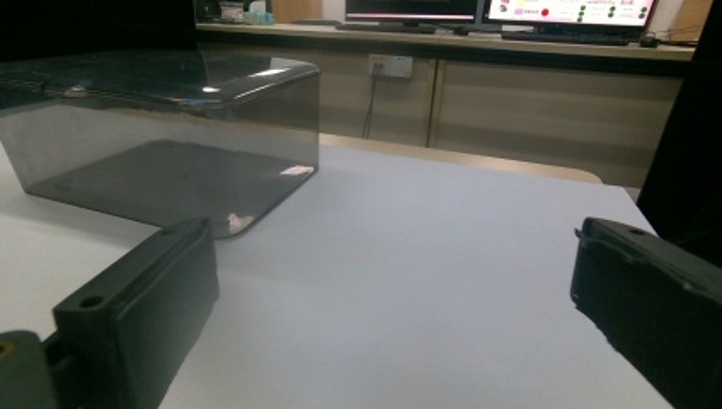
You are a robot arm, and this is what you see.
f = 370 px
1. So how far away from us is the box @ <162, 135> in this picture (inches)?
9.5 in.
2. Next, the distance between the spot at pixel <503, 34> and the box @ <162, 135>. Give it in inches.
60.0 in.
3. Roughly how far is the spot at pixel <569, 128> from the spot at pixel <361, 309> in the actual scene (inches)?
56.6 in.
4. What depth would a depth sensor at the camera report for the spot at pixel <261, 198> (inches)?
11.4 in.
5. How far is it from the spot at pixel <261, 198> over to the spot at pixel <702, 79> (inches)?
45.7 in.
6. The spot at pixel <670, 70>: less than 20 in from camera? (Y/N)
N.
